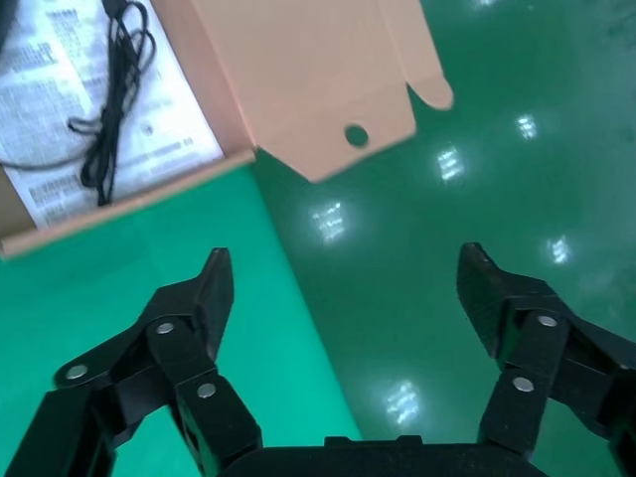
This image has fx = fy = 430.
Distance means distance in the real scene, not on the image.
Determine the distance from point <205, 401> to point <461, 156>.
57.7 centimeters
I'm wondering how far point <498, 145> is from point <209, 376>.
66.1 centimeters
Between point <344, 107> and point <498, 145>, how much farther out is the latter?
28.8 centimeters
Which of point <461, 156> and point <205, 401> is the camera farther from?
point <461, 156>
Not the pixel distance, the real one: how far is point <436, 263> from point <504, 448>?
47.7 centimeters
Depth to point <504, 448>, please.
7.2 centimeters
